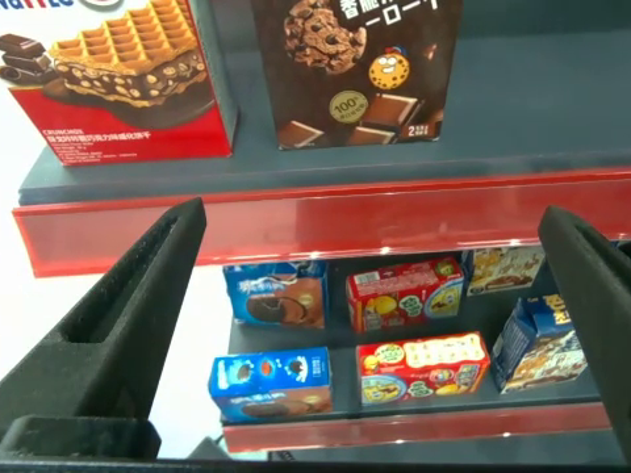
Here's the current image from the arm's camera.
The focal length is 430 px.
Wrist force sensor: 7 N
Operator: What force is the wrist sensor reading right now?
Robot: 7 N
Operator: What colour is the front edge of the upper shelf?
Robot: Shiny red
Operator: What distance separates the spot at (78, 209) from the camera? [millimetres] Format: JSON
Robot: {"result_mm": 231}
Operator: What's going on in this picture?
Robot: A gripper with two dark fingers is facing a shelving unit stocked with colourful snack boxes on two levels.
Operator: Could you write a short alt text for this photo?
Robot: Boxes of packaged snacks sit on dark shelves with red front edges, seen between two black gripper fingers.
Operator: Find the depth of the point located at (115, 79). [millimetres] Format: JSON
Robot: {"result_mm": 207}
